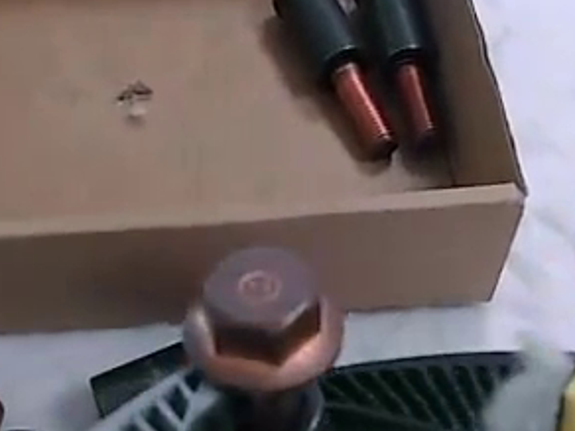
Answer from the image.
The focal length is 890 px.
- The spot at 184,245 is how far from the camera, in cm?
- approximately 21 centimetres
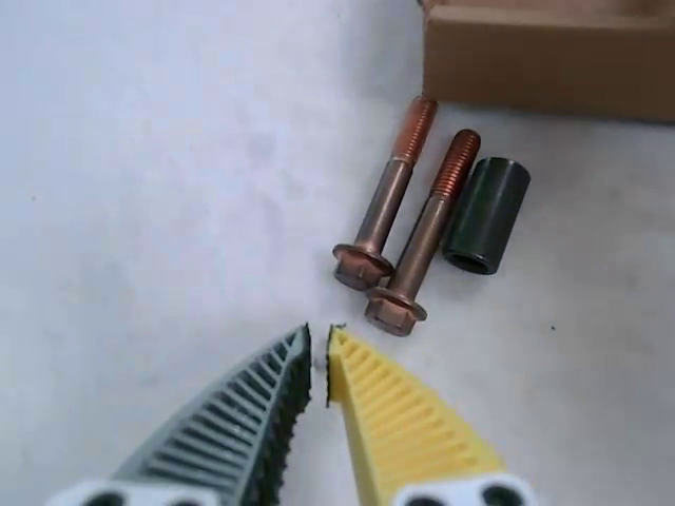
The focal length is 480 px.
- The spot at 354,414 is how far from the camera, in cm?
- approximately 10 centimetres
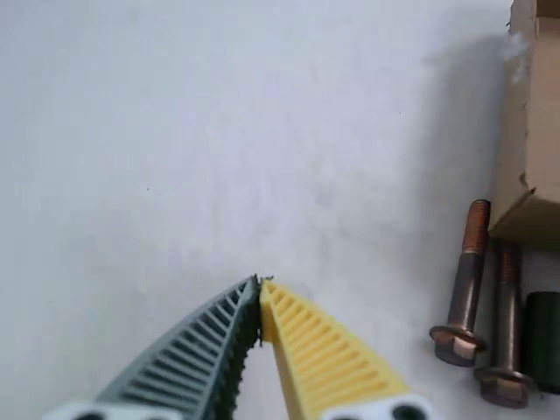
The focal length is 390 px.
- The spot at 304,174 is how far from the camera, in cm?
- approximately 21 centimetres
